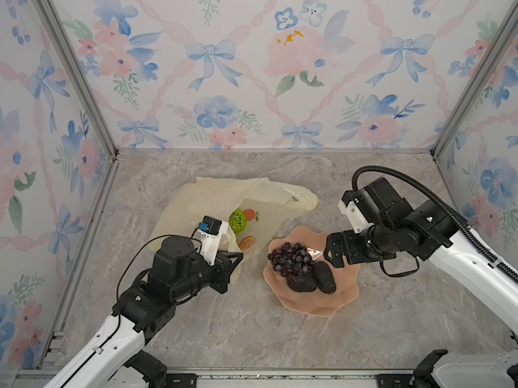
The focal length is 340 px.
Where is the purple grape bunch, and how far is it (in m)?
(294, 259), 0.897 m
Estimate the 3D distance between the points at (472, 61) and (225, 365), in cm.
109.5
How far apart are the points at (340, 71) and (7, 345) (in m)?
1.109
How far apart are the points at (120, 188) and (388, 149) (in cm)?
98.1
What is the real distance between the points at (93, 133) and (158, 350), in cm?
74.7
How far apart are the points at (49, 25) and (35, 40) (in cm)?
6.3
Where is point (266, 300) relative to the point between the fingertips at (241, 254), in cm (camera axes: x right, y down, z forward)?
6.2, 14.6, 12.7
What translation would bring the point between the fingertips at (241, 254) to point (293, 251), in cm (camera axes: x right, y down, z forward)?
13.5, 2.3, 15.2
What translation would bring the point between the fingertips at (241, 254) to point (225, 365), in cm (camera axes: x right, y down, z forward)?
-3.7, 26.7, 3.1
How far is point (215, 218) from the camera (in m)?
0.689
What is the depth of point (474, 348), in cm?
82.4
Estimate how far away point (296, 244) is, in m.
0.932
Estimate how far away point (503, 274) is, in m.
0.447
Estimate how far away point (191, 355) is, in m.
0.810
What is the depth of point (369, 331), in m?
0.850
